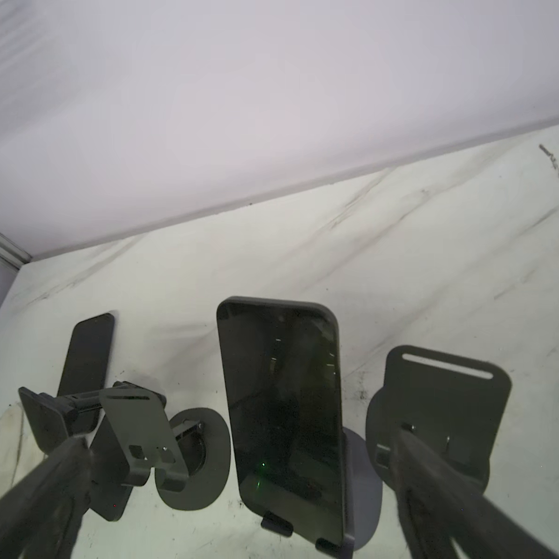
Measured against the claw, the dark phone near (284, 412) lies right.
The dark phone near (284, 412) lies ahead of the gripper tips, along the gripper axis, by 6.6 cm.
